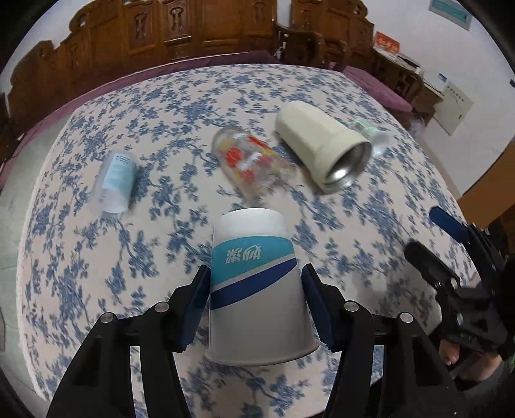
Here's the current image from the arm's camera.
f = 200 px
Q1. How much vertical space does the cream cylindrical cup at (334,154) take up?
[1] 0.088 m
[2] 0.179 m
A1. [1]

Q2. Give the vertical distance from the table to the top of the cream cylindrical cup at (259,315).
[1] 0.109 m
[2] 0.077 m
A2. [1]

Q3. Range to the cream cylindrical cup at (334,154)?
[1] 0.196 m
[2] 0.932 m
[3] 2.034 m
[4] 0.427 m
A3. [1]

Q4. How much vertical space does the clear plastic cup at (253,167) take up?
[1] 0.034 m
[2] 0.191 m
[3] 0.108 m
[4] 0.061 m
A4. [4]

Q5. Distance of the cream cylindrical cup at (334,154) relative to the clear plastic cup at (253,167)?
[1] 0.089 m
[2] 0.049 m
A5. [1]

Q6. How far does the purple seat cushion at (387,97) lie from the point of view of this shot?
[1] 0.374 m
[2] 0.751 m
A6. [2]

